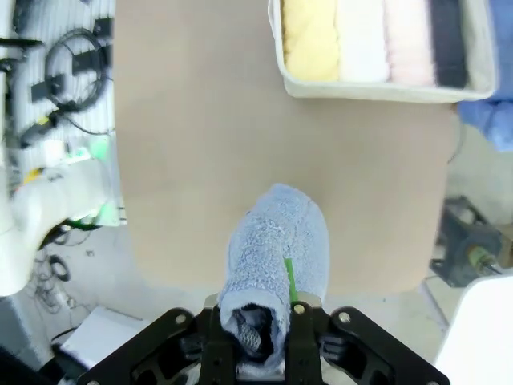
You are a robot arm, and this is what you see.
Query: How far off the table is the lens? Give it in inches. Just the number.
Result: 18.4
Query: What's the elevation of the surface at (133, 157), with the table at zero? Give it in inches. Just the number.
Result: 0.0
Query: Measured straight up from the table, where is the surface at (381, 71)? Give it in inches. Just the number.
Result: 3.1
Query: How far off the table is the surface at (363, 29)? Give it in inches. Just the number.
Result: 3.3
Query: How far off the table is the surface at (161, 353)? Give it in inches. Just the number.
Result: 15.9
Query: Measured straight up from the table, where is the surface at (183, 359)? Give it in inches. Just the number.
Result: 15.6
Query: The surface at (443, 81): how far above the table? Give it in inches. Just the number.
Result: 3.0
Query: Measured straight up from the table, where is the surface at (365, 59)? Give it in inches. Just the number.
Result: 3.1
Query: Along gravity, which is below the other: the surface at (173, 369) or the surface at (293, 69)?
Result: surface at (293, 69)
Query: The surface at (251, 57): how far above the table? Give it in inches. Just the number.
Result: 0.0
